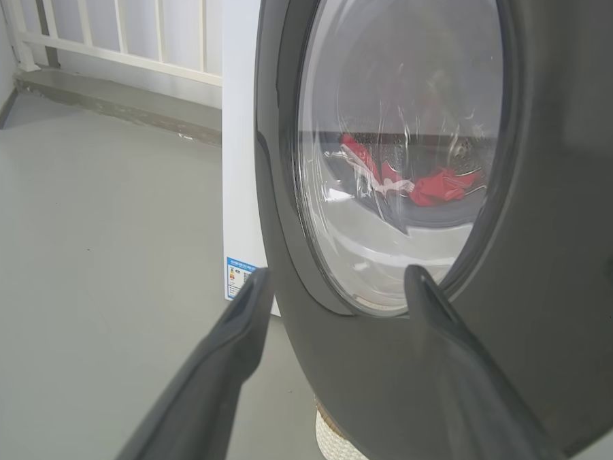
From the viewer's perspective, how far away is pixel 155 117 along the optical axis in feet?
4.27

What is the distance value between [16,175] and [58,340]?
2.240 ft

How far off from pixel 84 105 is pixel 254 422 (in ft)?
4.78

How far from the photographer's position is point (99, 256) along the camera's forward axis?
771mm

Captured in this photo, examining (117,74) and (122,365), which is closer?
(122,365)

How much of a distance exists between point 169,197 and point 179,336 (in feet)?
1.62

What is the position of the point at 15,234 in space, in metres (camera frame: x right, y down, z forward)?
(-0.669, 0.010, 0.803)

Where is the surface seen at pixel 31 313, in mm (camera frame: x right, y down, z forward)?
(-499, 152, 634)

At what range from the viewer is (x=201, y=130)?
1.26 metres

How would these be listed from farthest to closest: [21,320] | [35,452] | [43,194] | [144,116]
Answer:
[144,116] → [43,194] → [21,320] → [35,452]

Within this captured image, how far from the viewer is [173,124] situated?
129.5 cm

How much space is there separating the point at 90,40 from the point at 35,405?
132.2 centimetres

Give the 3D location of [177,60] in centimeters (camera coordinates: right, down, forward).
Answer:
(-45.9, -60.7, 120.6)

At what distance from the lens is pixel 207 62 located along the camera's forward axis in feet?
3.85

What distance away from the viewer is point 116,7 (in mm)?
1169

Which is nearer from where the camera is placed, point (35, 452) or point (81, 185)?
point (35, 452)

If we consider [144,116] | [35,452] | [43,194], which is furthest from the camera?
[144,116]

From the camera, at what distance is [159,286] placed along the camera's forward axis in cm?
71.8

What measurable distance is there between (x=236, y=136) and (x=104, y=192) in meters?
0.68

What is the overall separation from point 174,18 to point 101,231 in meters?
0.77

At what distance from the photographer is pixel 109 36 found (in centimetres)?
124.9

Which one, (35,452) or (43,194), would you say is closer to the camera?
(35,452)

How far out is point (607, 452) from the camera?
50.6 centimetres
